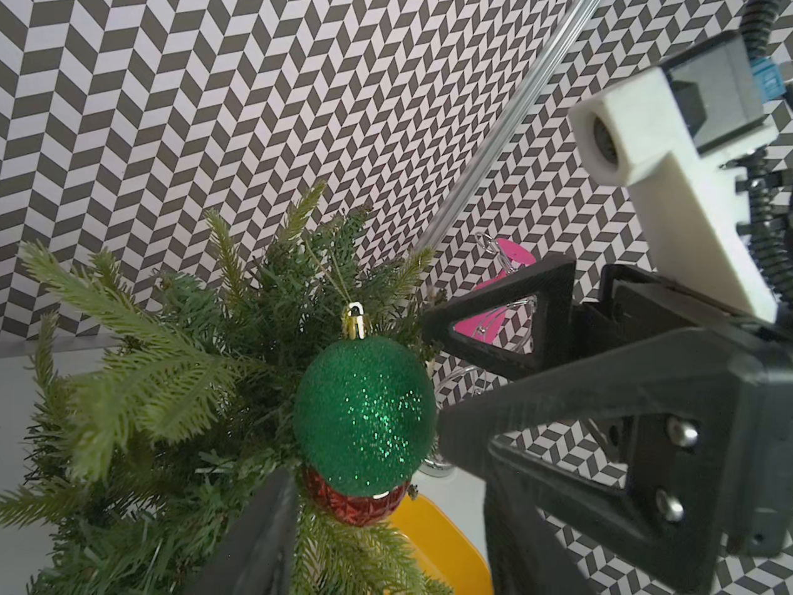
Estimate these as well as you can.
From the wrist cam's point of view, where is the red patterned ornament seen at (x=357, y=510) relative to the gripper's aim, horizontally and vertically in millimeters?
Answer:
Lining the jaws up with the red patterned ornament seen at (x=357, y=510) requires a translation of 4 mm left and 98 mm down.
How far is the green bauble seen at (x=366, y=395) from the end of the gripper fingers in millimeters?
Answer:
The gap between the jaw tips and the green bauble seen at (x=366, y=395) is about 58 mm.
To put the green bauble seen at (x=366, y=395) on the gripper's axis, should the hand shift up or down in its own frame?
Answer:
For pointing at the green bauble seen at (x=366, y=395), the required vertical shift in gripper coordinates is down.
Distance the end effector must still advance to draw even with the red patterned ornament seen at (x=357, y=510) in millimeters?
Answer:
In the gripper's forward direction, the gap from the tips to the red patterned ornament seen at (x=357, y=510) measures 55 mm.
